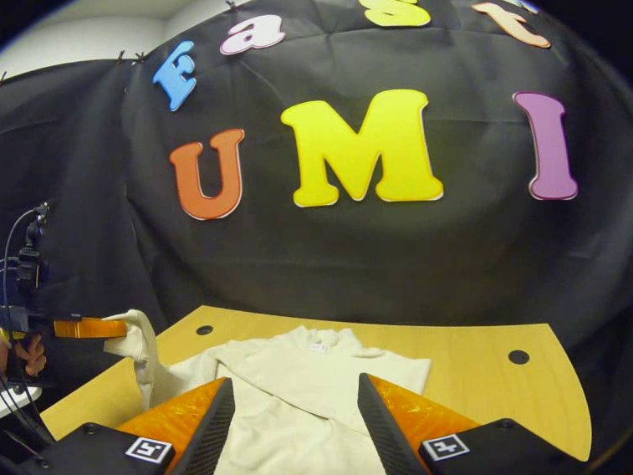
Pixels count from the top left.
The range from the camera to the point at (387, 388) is 4.6 inches.
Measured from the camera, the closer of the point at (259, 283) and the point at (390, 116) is the point at (390, 116).
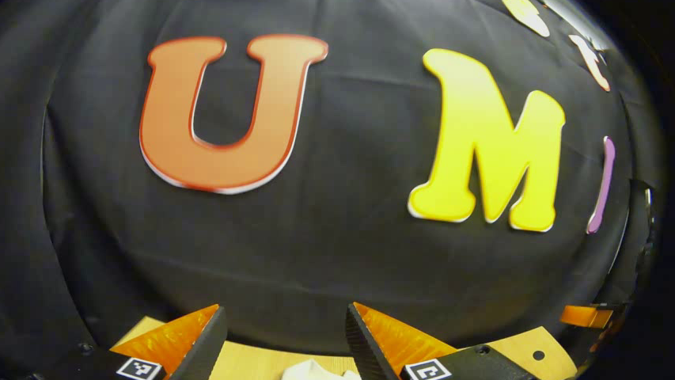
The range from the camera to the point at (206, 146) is 12.2 inches.
